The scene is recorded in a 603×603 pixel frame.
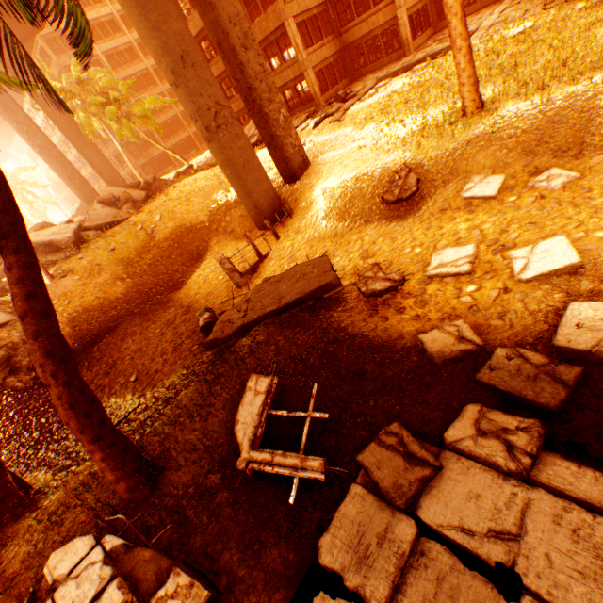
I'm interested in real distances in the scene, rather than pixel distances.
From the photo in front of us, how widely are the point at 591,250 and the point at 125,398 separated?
35.8ft

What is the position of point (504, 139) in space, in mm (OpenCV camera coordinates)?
(5624, -4476, 8352)

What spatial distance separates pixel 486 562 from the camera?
2.60 m

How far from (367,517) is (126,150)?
4963cm

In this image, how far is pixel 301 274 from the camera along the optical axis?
326 inches

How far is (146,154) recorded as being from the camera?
42.1 metres

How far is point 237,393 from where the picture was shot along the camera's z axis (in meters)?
5.50

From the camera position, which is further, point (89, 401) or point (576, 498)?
point (89, 401)

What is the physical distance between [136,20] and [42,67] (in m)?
31.0

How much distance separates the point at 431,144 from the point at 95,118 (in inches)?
1278

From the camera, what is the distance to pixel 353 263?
8602 mm

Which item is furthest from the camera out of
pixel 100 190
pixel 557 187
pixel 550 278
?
pixel 100 190

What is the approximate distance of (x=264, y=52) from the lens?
2272 centimetres

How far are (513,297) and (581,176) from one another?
4.39 meters

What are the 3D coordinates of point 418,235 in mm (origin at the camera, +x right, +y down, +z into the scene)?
(3213, -1819, 8258)

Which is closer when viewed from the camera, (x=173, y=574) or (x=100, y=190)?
(x=173, y=574)

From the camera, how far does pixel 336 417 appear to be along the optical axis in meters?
4.81

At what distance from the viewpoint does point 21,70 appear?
5.66m

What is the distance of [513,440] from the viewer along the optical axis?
10.6 ft

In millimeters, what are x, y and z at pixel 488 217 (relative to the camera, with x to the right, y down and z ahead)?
(4536, -2045, 7312)

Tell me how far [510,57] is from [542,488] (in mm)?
16425

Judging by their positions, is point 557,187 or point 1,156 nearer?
point 557,187

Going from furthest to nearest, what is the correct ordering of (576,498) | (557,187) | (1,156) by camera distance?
1. (1,156)
2. (557,187)
3. (576,498)
